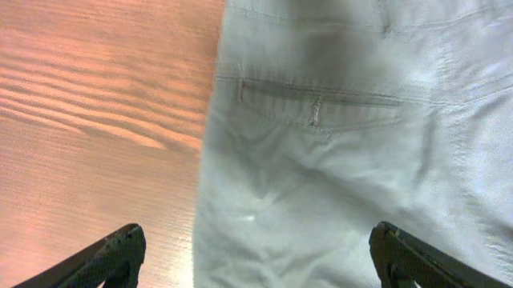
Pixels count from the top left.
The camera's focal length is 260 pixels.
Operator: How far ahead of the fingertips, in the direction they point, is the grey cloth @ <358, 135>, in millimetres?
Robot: 128 mm
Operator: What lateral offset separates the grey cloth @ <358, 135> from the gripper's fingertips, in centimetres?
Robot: right by 8.4 cm
